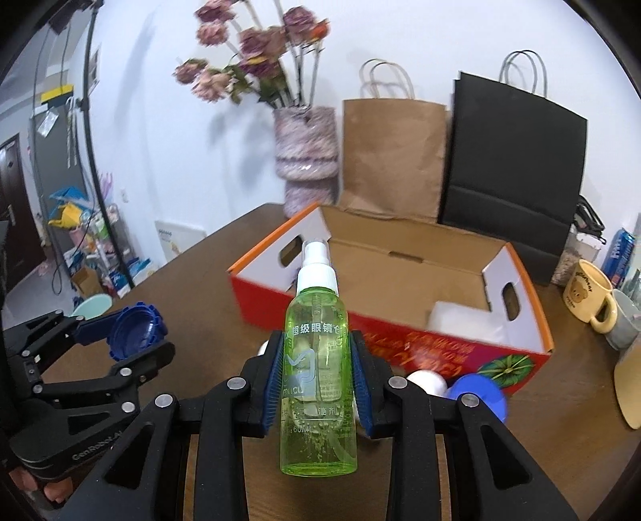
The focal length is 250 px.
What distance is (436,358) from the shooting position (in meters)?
0.185

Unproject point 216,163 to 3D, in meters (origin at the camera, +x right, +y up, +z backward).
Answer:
(-0.310, 0.335, -0.665)

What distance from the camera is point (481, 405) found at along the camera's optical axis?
0.057m

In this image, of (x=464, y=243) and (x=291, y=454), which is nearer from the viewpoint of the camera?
(x=291, y=454)

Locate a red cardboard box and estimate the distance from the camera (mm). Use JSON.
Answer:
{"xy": [400, 332], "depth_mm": 183}

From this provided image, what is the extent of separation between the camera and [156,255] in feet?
3.858

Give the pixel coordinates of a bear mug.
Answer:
(589, 296)

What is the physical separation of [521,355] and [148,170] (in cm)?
128.4

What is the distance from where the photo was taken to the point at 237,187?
681mm

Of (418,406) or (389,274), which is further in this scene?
(389,274)

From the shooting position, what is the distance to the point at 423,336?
17.5 centimetres

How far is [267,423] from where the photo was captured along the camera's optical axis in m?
0.067

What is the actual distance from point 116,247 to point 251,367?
2.625 ft

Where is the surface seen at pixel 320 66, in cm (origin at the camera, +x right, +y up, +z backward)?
(0.8, 44.6, -39.9)

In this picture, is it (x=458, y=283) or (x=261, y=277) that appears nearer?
(x=261, y=277)

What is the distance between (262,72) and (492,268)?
48.3 cm

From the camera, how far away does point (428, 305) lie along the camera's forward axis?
292 mm

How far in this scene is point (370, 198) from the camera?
1.511 feet

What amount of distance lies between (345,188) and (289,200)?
0.119 meters
